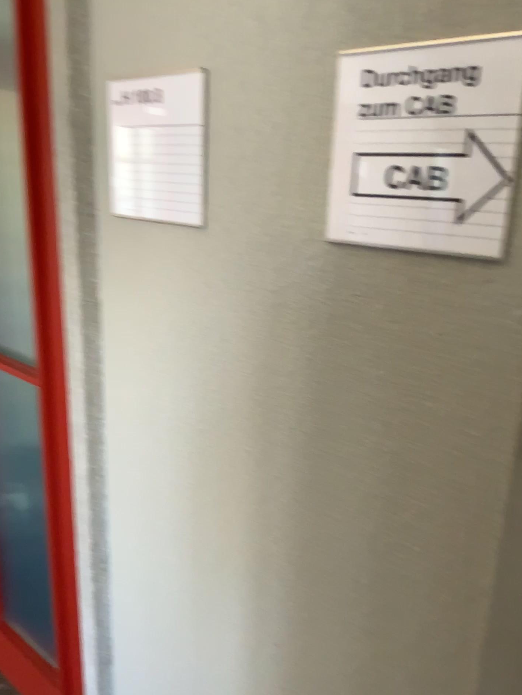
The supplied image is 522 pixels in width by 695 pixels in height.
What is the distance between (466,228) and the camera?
2.01 ft

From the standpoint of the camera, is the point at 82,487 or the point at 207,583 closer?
the point at 207,583

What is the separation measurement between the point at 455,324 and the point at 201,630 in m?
0.75

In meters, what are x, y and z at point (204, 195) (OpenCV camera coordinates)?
(-0.08, -0.22, 0.85)

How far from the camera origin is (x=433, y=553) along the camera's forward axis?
715 millimetres

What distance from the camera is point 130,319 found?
101 centimetres

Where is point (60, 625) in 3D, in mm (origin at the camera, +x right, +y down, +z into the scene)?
(-505, 702, 1487)

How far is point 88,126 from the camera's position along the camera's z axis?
3.20ft

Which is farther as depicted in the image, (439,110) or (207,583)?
(207,583)

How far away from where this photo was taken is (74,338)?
1083 mm

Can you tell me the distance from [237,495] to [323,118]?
57cm

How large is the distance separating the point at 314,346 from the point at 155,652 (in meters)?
0.78

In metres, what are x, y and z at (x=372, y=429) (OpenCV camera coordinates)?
(0.14, 0.10, 0.74)

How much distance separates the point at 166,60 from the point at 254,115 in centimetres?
20

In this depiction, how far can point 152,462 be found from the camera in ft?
3.47

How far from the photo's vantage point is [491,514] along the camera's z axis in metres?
0.64

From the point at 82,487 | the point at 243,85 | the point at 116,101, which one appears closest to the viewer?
the point at 243,85

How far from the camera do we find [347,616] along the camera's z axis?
828 mm

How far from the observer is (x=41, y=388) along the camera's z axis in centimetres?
126

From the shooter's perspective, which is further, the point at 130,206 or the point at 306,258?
the point at 130,206

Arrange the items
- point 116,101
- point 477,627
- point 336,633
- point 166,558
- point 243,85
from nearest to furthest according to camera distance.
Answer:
point 477,627 < point 243,85 < point 336,633 < point 116,101 < point 166,558

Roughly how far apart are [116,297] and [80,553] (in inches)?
22.5

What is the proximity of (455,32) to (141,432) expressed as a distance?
2.58ft
